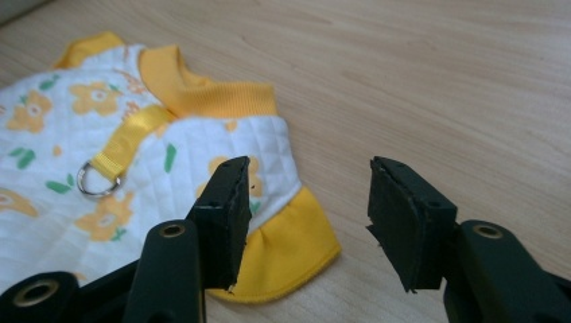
(1) which one closer to camera, point (329,221) or point (90,23)?
Solution: point (329,221)
(2) depth of point (243,70)
Use centimetres. No need to be exact. Just the number.
Solution: 21
(3) Give an estimate of the distance between point (81,74) and point (371,61). Use centimetres. No need to be exact. Just the number.
Solution: 19
(4) Guess how far point (371,61) is from the lens. Use centimetres. No need to be exact. Just the number.
Solution: 21
(5) What's the length of the vector from point (442,28) to point (243,70)? Use centimetres. No need to be exact. Just the number.
Solution: 16
